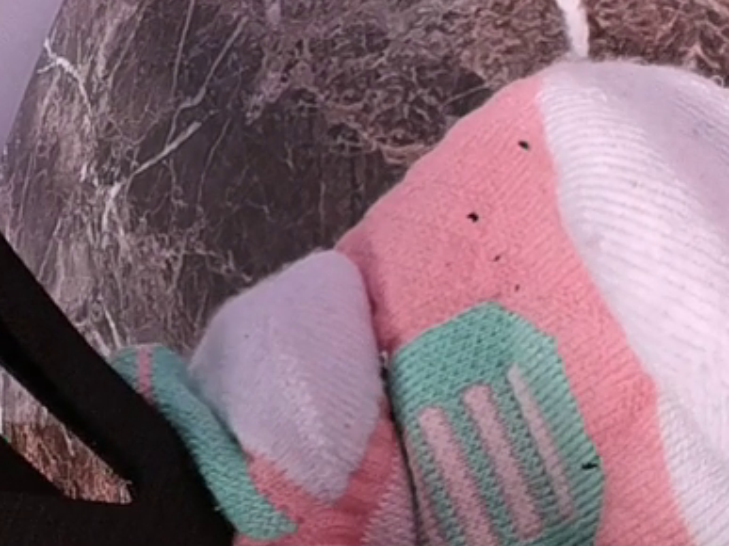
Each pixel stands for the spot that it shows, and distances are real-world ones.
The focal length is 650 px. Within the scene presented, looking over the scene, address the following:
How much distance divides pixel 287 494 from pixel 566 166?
0.196ft

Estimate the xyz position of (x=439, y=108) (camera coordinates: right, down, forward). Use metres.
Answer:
(0.014, -0.030, 0.117)

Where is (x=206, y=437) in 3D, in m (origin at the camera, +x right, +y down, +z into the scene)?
(-0.024, 0.025, 0.095)

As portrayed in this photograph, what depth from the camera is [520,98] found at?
92 mm

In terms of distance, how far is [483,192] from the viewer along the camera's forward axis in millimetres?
94

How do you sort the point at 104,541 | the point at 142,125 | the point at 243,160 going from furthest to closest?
1. the point at 142,125
2. the point at 243,160
3. the point at 104,541

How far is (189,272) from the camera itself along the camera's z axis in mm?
172

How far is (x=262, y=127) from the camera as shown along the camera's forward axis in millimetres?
158

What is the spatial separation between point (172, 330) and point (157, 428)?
0.274 feet

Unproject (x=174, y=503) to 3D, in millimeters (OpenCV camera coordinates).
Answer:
(-28, 35, 90)

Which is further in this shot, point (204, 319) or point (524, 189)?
point (204, 319)

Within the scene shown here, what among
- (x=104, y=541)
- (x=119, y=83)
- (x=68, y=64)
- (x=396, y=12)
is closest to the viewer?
(x=104, y=541)

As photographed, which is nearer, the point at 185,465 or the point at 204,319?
the point at 185,465

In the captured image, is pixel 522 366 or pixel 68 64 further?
pixel 68 64

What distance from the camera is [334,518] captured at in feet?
0.287

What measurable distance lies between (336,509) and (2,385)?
0.940 ft

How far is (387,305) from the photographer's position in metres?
0.103

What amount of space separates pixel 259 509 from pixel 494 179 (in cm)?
5.9

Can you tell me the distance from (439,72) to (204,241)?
83 millimetres

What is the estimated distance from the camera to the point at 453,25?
117 mm

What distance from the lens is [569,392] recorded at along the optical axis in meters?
0.080

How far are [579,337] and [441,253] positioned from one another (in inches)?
1.04

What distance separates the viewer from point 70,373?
3.50 inches
